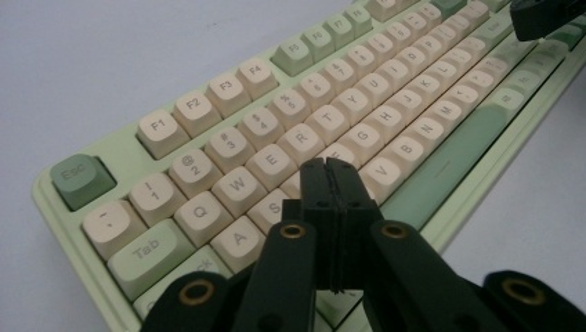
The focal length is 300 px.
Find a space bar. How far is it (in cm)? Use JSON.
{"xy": [409, 208], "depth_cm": 12.8}
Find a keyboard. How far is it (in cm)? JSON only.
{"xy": [404, 89], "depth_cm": 17.0}
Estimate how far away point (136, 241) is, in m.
0.112
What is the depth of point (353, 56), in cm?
17.4
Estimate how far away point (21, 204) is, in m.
0.154
